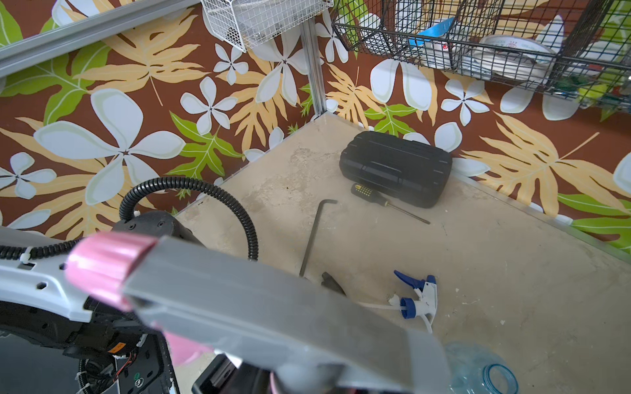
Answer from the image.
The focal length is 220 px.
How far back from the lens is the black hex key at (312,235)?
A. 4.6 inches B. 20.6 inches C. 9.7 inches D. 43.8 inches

B

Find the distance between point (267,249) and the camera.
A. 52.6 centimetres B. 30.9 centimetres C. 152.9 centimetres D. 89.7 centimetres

A

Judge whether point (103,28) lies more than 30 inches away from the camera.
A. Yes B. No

B

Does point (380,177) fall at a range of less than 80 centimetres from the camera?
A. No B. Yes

B

